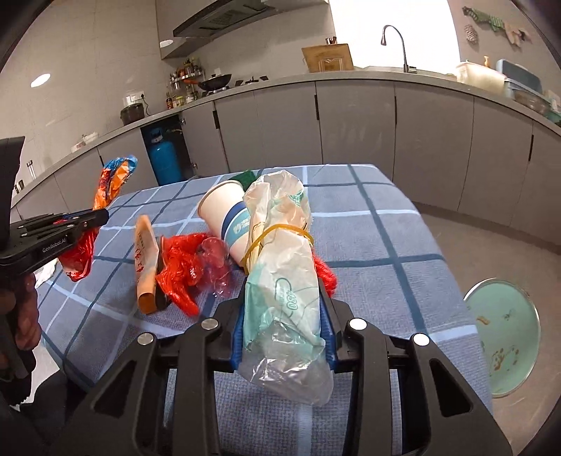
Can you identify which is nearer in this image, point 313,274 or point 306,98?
point 313,274

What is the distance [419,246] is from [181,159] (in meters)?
2.14

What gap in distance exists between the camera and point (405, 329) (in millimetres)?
156

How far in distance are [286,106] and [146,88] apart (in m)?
1.71

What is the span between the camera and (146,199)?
1.685ft

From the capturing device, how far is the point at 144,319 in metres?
0.20

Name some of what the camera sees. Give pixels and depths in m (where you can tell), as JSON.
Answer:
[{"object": "paper cup", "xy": [224, 210], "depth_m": 0.233}, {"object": "orange paper sleeve", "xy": [146, 263], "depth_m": 0.250}, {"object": "blue gas cylinder", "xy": [165, 158], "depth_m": 1.684}, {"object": "pale green bin", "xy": [505, 337]}, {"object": "white-green plastic bag", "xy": [284, 253], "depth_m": 0.104}, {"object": "red plastic bag", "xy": [182, 267], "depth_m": 0.214}]

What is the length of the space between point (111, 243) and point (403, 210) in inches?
22.11

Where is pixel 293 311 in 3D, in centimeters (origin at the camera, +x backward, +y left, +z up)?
(-8.6, -0.5, -3.4)

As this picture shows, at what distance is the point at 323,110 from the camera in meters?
1.04

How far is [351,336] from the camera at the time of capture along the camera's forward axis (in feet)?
0.24

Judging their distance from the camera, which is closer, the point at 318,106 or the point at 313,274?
the point at 313,274

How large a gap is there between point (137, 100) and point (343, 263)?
2471 millimetres

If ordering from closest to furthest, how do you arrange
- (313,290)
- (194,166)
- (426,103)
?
(313,290), (426,103), (194,166)

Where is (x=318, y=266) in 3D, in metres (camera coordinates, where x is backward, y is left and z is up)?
(-0.196, -0.034, -0.033)

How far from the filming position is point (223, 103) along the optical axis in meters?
1.34

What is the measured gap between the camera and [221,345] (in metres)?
0.07

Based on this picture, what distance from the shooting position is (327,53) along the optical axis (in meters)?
1.12
